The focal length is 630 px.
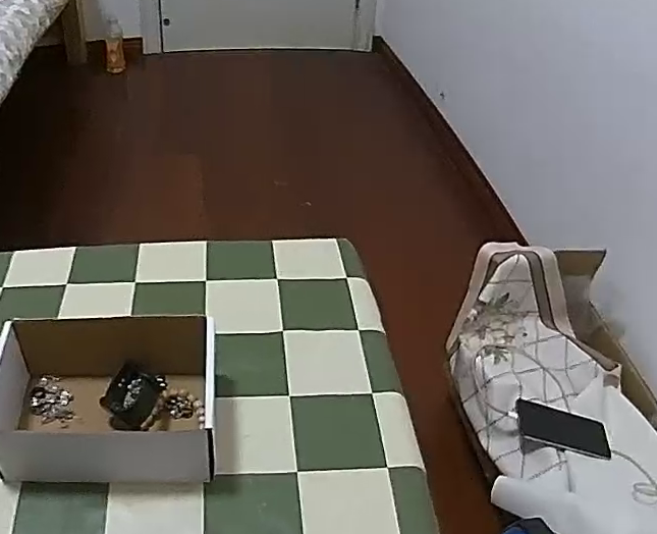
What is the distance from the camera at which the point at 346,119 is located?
2.020 m

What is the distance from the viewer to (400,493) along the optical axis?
0.478m

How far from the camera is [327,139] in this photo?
6.205 ft

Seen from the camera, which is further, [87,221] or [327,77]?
[327,77]

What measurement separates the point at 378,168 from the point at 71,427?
1412 millimetres

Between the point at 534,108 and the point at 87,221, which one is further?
the point at 87,221

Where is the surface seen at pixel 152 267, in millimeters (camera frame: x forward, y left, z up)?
(663, 190, 1)

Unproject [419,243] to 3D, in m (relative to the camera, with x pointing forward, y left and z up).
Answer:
(1.520, -0.221, 0.060)

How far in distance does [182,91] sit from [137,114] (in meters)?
0.226

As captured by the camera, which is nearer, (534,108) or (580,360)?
(580,360)

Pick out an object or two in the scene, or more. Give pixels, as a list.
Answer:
- chains (53, 403)

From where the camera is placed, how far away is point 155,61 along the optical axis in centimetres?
232.5

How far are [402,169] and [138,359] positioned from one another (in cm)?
137.6

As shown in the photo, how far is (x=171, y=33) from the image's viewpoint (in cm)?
235.1

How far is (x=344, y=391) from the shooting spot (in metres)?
0.555

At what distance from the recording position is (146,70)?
7.364 ft

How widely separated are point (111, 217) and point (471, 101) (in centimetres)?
101.6

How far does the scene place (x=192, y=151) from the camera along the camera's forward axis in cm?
176.9
